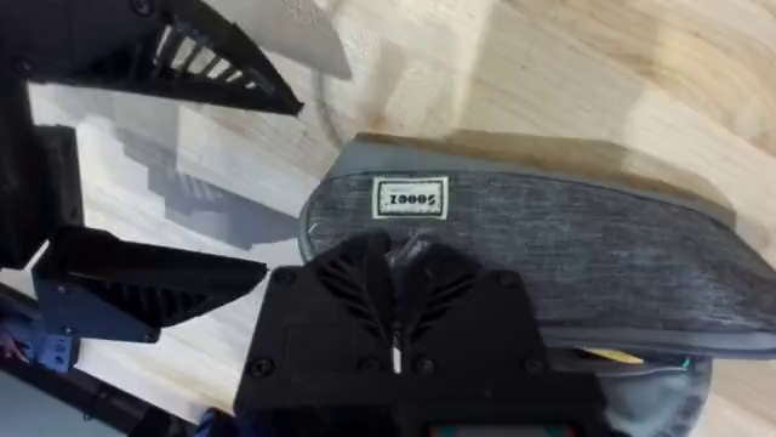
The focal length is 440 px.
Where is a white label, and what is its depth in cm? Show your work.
Location: (406, 198)
Opposite edges: (371, 197), (448, 197)
Size in the image = 448 - 371 = 77 px
Physical size ≈ 3.8 cm
Distance = focal length · physical size / size in the image = 440 · 3.8 / 77 = 21.7 cm
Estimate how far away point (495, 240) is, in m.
0.211
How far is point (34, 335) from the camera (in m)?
0.384
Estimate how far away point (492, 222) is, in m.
0.212
